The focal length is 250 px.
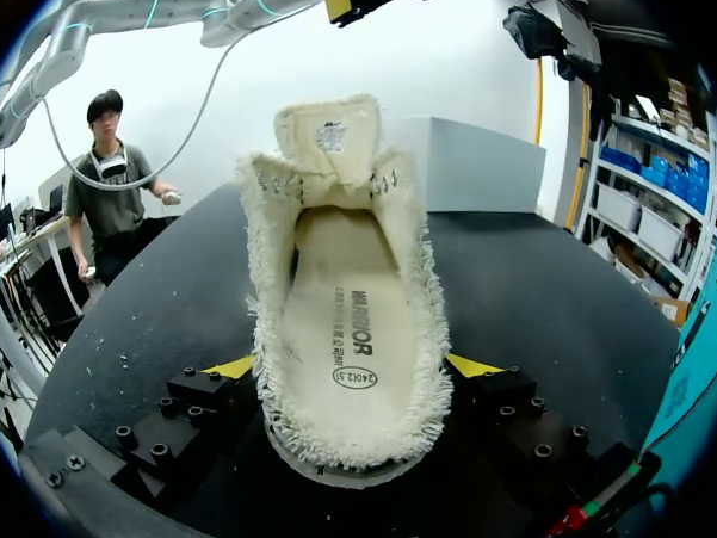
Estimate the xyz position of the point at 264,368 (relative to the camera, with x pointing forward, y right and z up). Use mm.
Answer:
(78, -33, -34)

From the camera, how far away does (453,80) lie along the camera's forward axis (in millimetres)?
1262

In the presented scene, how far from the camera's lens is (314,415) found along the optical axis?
75 millimetres

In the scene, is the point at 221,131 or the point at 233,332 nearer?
the point at 233,332

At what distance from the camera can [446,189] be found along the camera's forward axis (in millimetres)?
347

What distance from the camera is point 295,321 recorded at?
116 mm

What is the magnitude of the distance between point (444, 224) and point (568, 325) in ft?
0.68

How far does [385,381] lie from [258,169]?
10.9 cm

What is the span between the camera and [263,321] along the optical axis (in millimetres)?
89

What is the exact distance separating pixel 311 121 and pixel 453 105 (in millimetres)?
1737

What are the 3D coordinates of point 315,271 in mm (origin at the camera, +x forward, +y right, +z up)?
(149, -26, -1)

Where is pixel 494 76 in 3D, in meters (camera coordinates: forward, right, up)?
(1.264, 1.020, 1.432)

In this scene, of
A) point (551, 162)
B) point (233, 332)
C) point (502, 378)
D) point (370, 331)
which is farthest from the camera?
point (551, 162)

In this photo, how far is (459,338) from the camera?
0.15 m

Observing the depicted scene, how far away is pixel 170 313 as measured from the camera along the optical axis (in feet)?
0.49

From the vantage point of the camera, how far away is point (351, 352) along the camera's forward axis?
0.10m

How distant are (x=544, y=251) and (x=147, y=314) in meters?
0.44

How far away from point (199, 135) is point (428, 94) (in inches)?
57.65

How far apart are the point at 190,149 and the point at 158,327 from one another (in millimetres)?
1591

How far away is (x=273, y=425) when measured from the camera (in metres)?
0.07

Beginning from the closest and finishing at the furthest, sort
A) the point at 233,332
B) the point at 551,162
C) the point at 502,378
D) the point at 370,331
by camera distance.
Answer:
the point at 502,378
the point at 370,331
the point at 233,332
the point at 551,162

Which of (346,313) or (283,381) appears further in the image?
(346,313)

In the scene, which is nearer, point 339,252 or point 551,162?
point 339,252
